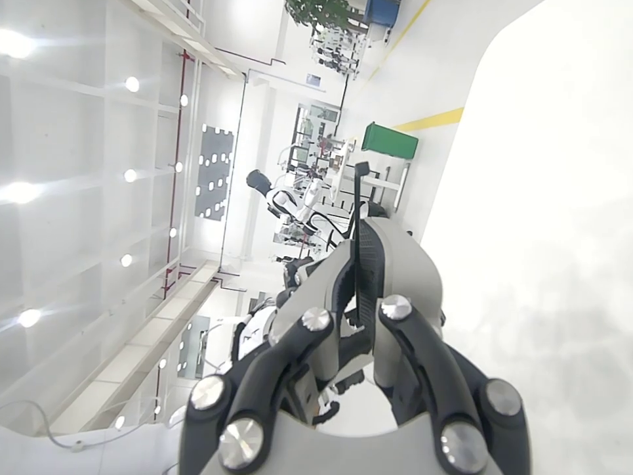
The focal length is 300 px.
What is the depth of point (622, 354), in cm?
18.7
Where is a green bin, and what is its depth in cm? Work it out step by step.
Pixel: (380, 140)
Endpoints: (364, 135), (416, 146)
Size in the image = sqrt((416 - 364)**2 + (146 - 135)**2) = 53 px
Actual size ~ 47.1 cm
Distance from the camera = focal length * actual size / size in the image = 300 * 47.1 / 53 = 266.6 cm
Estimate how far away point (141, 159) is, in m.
5.049
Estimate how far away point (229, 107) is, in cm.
633.9
